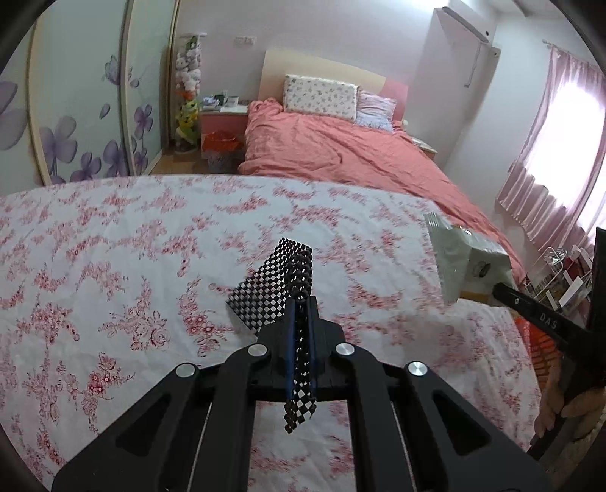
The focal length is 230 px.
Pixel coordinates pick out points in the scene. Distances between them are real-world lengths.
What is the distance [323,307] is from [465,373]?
176mm

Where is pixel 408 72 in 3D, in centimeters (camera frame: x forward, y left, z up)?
(178.4, -113.7, 186.6)

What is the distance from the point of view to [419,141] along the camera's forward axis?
2213 mm

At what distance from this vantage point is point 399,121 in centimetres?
208.1

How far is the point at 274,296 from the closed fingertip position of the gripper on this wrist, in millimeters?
35

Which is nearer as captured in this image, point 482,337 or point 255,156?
point 482,337

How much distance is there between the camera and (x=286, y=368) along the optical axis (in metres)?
0.07

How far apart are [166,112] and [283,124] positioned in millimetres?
1258

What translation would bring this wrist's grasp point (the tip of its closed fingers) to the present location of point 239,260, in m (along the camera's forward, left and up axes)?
(0.099, 0.062, 0.021)

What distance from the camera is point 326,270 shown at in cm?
24.4

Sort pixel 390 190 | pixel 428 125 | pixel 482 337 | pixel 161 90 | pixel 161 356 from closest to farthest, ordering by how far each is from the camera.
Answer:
pixel 161 356
pixel 482 337
pixel 390 190
pixel 161 90
pixel 428 125

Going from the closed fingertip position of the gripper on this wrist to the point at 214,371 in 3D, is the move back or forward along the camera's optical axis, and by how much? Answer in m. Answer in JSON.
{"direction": "back", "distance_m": 0.066}

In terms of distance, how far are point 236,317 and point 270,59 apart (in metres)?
2.20

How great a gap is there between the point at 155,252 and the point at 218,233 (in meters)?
0.07

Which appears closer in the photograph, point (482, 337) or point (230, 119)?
point (482, 337)

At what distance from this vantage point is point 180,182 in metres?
0.31

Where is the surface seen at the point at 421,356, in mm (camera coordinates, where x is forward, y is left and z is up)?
(186, -116, -106)

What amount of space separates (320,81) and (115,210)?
6.714 feet

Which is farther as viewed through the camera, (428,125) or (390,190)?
(428,125)

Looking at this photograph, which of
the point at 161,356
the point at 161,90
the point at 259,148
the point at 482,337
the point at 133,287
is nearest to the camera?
the point at 161,356

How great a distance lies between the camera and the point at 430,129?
230.6cm

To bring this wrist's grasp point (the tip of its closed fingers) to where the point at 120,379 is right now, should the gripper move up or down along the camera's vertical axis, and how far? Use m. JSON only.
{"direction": "down", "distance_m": 0.067}

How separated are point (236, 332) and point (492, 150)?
125.68 inches

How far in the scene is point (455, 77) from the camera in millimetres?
1776

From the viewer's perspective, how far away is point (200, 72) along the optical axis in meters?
1.53

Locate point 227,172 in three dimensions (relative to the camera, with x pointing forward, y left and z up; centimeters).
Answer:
(178.2, 61.1, 61.1)

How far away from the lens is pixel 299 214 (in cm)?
30.4
